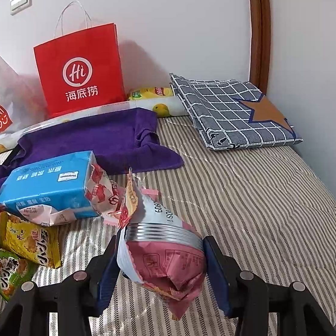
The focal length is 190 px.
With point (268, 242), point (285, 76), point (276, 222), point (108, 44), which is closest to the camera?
point (268, 242)

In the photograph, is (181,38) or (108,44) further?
(181,38)

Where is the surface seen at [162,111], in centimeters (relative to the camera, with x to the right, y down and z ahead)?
(-1.2, -14.4, 46.3)

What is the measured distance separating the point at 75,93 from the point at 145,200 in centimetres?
47.1

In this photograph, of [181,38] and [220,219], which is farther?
[181,38]

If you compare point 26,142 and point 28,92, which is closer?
point 26,142

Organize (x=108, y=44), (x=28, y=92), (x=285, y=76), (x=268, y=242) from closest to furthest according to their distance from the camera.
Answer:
(x=268, y=242) < (x=108, y=44) < (x=28, y=92) < (x=285, y=76)

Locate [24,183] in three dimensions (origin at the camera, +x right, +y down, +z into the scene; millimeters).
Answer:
(-193, 13, 195)

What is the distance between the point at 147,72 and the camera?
0.558 meters

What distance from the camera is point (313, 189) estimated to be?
26.0 centimetres

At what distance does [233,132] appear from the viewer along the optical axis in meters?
0.349

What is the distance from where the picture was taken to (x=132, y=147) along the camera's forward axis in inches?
13.54

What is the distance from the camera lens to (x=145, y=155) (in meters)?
0.287

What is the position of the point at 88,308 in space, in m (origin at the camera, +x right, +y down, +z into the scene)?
(-0.032, 0.054, 0.052)

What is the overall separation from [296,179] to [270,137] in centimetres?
11.0

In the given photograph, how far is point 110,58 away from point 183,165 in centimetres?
33.8

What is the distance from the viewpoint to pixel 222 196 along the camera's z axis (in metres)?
0.252

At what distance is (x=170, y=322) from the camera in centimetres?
12.4

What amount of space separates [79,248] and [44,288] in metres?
0.142

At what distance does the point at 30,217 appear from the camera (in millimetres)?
161

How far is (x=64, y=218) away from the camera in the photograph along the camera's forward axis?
0.602 feet

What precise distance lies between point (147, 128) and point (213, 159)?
0.131 meters

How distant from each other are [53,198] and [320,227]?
366 millimetres
